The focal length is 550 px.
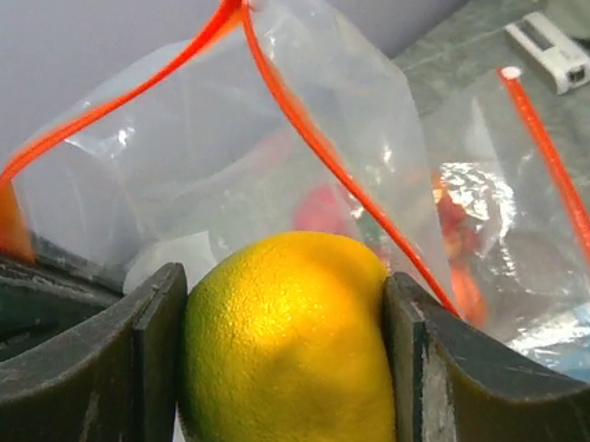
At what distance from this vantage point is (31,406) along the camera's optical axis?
6.5 centimetres

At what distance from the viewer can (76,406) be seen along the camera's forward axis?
0.08 metres

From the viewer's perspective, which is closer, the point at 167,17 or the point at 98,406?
the point at 98,406

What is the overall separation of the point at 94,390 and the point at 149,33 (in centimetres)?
50.4

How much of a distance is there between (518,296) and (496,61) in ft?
1.07

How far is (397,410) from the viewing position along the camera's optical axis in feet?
0.40

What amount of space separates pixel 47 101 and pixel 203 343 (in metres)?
0.48

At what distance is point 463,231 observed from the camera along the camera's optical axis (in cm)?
37.2

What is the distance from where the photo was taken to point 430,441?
0.10 metres

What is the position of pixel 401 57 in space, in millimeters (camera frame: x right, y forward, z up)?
(125, 631, 192)

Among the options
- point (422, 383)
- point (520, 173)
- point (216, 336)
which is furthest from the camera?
point (520, 173)

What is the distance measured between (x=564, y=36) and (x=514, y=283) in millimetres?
300

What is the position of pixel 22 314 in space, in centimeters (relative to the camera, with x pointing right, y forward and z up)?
(-6.5, 13.2, -2.2)

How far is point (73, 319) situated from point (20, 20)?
43.1 cm

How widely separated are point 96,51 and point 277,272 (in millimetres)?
463

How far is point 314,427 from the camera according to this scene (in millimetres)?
117

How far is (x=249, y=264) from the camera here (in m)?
0.13

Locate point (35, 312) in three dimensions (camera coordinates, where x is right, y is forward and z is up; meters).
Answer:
(-0.063, 0.133, -0.022)

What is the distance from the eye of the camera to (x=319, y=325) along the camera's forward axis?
12.2 cm

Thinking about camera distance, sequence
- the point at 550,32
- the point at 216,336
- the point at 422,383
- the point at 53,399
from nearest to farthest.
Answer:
the point at 53,399
the point at 422,383
the point at 216,336
the point at 550,32

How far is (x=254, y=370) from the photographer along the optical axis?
0.12 metres

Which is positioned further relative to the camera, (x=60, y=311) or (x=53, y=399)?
(x=60, y=311)

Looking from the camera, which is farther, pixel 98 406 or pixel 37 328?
pixel 37 328
